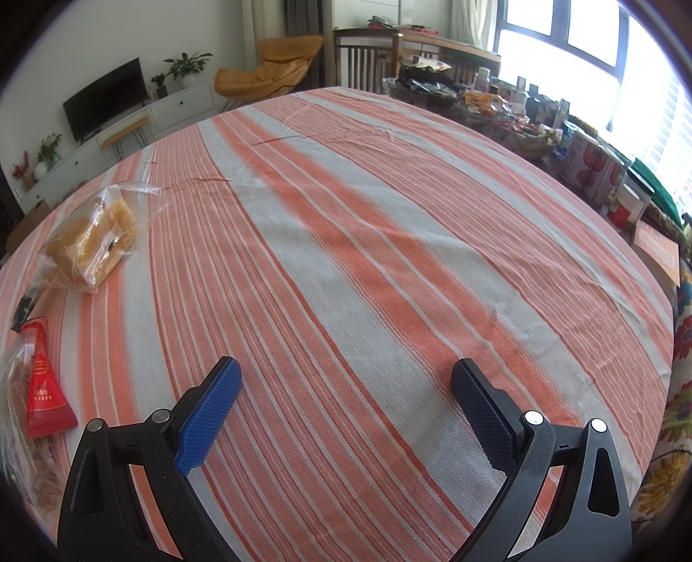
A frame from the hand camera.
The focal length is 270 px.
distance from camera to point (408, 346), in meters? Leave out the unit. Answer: 0.120
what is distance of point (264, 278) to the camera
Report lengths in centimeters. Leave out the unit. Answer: 14.6
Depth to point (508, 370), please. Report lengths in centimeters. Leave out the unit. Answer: 10.9
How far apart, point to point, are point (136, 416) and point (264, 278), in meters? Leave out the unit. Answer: 0.109
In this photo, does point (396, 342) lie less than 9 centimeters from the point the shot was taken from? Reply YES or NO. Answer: NO.
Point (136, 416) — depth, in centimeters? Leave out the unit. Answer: 9.5
